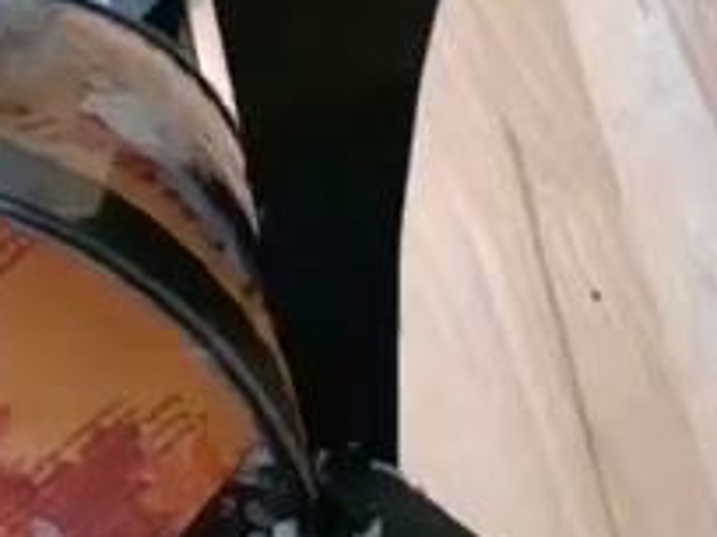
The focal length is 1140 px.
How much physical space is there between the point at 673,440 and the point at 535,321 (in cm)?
4.8

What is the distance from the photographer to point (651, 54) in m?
0.287

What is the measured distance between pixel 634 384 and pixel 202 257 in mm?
205

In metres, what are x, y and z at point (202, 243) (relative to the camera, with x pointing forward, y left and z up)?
(0.100, 0.014, 0.002)

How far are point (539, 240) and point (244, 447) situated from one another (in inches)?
8.49

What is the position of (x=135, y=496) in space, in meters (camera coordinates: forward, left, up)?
(0.104, 0.021, -0.021)

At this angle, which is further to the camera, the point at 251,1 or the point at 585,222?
the point at 585,222

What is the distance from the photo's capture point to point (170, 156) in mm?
109

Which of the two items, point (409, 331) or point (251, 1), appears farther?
point (409, 331)

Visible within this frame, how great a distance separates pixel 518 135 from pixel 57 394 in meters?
0.230

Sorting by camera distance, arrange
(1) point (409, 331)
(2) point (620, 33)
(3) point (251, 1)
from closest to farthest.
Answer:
(3) point (251, 1) → (2) point (620, 33) → (1) point (409, 331)

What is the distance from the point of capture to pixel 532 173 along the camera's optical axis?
0.310 m

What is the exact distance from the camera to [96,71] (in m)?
0.114

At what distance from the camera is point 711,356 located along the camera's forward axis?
272mm

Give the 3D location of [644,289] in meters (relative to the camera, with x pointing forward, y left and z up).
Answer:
(0.285, -0.067, -0.005)

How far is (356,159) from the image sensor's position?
105 millimetres

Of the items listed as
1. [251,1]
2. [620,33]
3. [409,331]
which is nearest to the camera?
[251,1]

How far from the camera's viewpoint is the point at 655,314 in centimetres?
28.2

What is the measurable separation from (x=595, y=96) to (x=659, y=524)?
0.106m

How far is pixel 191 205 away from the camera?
104 mm

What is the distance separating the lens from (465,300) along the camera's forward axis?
324 millimetres

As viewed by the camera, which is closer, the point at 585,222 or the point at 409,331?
the point at 585,222

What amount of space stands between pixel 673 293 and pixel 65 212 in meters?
0.216
